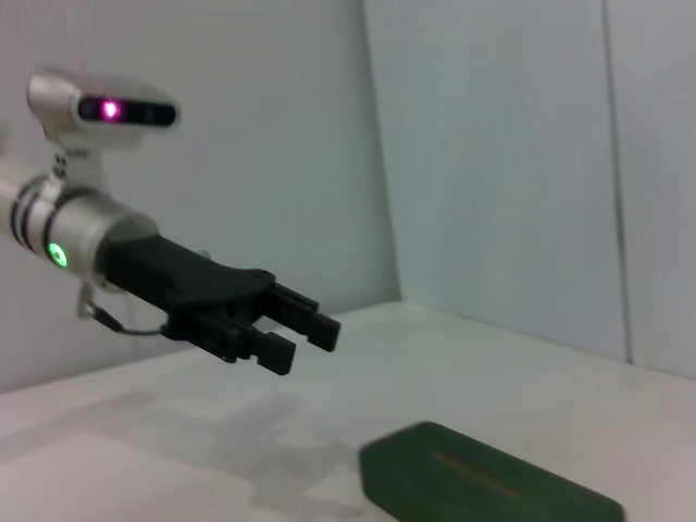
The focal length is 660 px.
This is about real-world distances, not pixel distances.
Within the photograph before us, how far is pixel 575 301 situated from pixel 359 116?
0.426 metres

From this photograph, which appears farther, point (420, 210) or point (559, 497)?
point (420, 210)

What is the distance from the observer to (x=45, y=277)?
2.470 ft

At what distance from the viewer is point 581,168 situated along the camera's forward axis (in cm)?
64.0

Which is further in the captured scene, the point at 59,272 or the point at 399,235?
the point at 399,235

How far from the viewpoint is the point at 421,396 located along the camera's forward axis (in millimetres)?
613

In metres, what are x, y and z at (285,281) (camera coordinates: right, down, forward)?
(-0.097, 0.025, 0.915)

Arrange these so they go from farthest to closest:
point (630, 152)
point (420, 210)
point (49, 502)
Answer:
point (420, 210), point (630, 152), point (49, 502)

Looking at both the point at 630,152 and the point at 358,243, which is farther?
the point at 358,243

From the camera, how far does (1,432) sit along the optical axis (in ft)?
2.040

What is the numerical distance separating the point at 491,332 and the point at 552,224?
6.52 inches

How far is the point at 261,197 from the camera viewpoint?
2.891ft

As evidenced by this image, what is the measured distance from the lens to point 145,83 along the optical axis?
0.787 meters

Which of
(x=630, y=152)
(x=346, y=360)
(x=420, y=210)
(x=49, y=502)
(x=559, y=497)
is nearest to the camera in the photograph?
(x=559, y=497)

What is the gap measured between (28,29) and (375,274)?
0.544 meters

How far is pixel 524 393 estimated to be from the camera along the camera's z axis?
600 millimetres

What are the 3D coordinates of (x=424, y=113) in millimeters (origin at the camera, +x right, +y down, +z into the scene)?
(89, -191, 843)

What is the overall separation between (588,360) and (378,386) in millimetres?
213

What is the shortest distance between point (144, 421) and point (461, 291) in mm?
422

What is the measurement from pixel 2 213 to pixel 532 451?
0.402 m

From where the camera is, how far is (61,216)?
0.415 metres

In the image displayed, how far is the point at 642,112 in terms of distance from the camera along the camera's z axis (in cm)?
57.1

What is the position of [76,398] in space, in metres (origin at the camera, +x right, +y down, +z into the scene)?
(-0.290, 0.141, 0.692)
